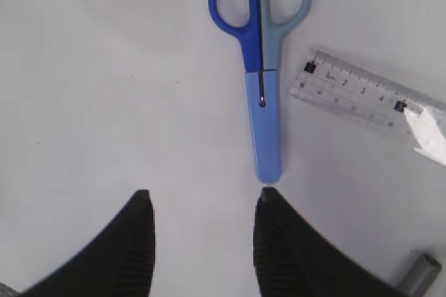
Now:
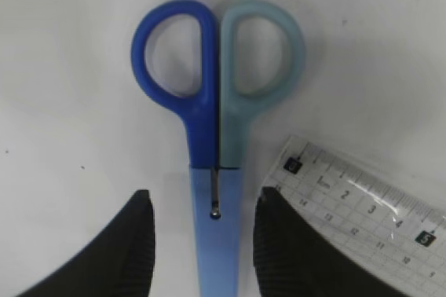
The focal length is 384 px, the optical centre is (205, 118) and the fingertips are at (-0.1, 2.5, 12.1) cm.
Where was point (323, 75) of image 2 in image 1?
[323, 5]
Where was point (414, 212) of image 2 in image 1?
[390, 89]
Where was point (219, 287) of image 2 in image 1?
[268, 156]
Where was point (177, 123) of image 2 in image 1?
[236, 44]
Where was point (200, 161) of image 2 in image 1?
[251, 67]
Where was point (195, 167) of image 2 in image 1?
[248, 72]
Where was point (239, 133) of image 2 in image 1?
[274, 46]
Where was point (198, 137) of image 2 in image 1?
[249, 51]
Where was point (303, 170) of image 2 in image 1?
[316, 69]
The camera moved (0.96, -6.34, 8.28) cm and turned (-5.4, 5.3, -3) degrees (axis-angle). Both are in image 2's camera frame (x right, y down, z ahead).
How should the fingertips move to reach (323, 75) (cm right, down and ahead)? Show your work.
Match in image 1: (323, 5)
Lens distortion: small
Without the rotation = (323, 5) rotated by (5.4, -5.3, 3) degrees = (295, -27)
Shift in y = -27 − 75 = -102 px
Pixels from centre = -27 − 118 = -145 px
Depth = (focal length × move down − pixels from centre × move ahead) / shift = (384 × (-6.34) − (-145) × 8.28) / (-102) = (-2434.56 − (-1200.6)) / (-102) = -1233.96 / (-102) = 12.1 cm
Right of the camera = (x − centre x) × depth / focal length = (323 − 205) × 12.1 / 384 = 3.7 cm
Down from the camera = (y − centre y) × depth / focal length = (75 − 118) × 12.1 / 384 = -1.4 cm
Offset = (right, down, depth) − fingertips = (3.7, -1.4, 12.1) − (-0.1, 2.5, 12.1) = (3.8, -3.9, 0.0) cm
Between the fingers? no
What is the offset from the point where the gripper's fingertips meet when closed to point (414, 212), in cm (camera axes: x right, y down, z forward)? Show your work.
Match in image 1: (390, 89)
Lens distortion: small
Without the rotation = (390, 89) rotated by (5.4, -5.3, 3) degrees = (352, 63)
Shift in y = 63 − 212 = -149 px
Pixels from centre = 63 − 118 = -55 px
Depth = (focal length × move down − pixels from centre × move ahead) / shift = (384 × (-6.34) − (-55) × 8.28) / (-149) = (-2434.56 − (-455.4)) / (-149) = -1979.16 / (-149) = 13.3 cm
Right of the camera = (x − centre x) × depth / focal length = (414 − 205) × 13.3 / 384 = 7.2 cm
Down from the camera = (y − centre y) × depth / focal length = (212 − 118) × 13.3 / 384 = 3.3 cm
Offset = (right, down, depth) − fingertips = (7.2, 3.3, 13.3) − (-0.1, 2.5, 12.1) = (7.3, 0.8, 1.2) cm
Between the fingers? no
